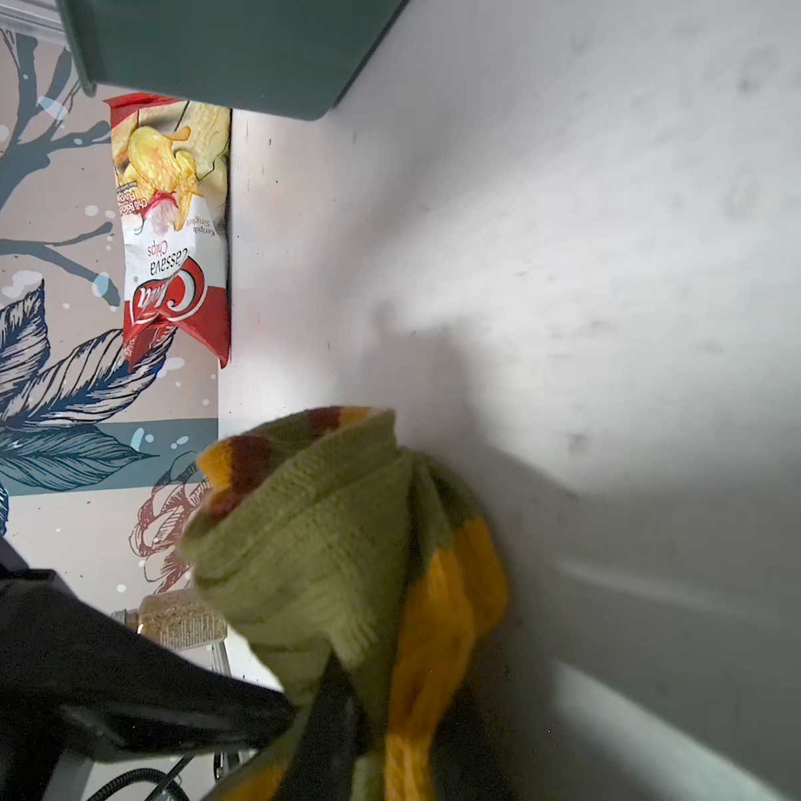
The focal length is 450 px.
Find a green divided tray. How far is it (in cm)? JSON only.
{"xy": [272, 57], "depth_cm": 13.6}
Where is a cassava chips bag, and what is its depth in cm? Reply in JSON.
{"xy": [169, 137], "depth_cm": 43.0}
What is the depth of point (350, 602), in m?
0.075
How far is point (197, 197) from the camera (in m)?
0.433
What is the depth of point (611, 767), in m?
0.070
